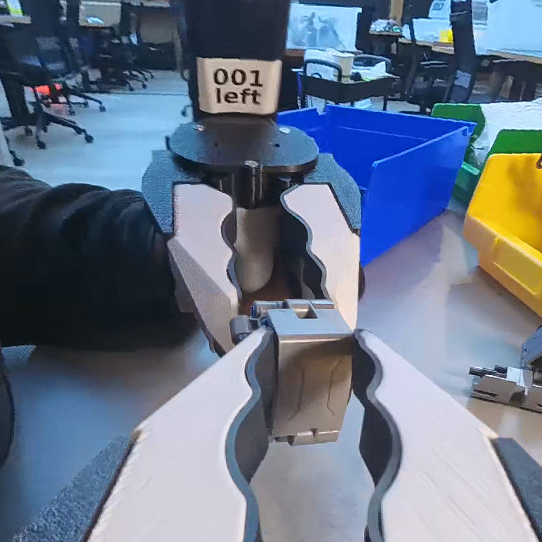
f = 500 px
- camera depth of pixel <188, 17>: 0.246 meters
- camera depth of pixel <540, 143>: 0.616 meters
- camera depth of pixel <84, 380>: 0.331 meters
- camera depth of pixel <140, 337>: 0.370 meters
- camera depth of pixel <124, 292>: 0.352 meters
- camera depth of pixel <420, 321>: 0.399 meters
